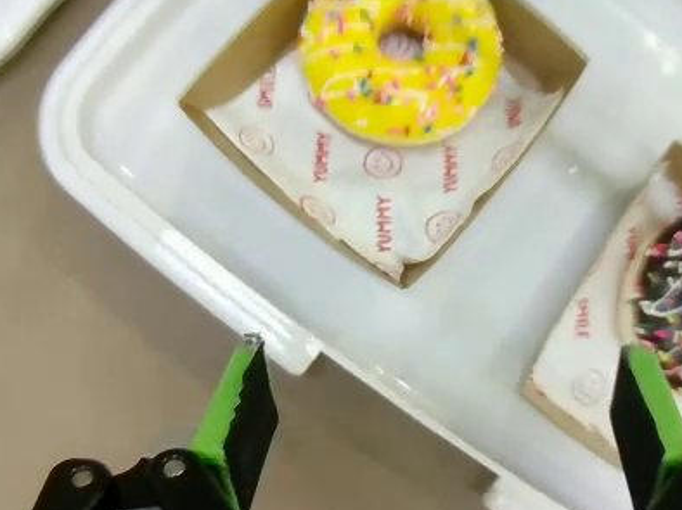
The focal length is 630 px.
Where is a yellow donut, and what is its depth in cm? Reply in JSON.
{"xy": [386, 101], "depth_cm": 26.8}
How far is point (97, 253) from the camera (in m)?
0.277
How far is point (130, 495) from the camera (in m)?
0.091
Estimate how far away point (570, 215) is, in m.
0.300
